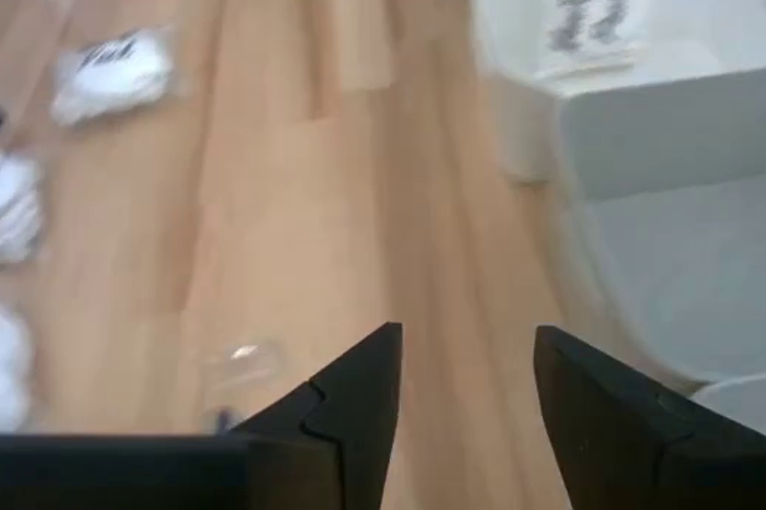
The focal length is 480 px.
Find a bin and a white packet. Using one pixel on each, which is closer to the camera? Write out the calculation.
Bin: pixel (728, 210), depth ≈ 27.2 cm
White packet: pixel (115, 75), depth ≈ 33.0 cm
Depths: 27.2 < 33.0
Closer to the camera: bin
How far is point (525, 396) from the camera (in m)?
0.225
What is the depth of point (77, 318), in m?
0.253
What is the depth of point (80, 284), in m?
0.264
